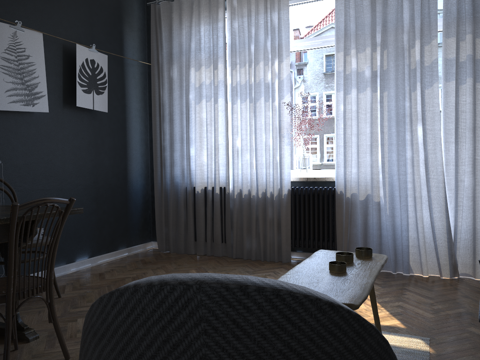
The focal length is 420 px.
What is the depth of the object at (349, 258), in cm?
168.1
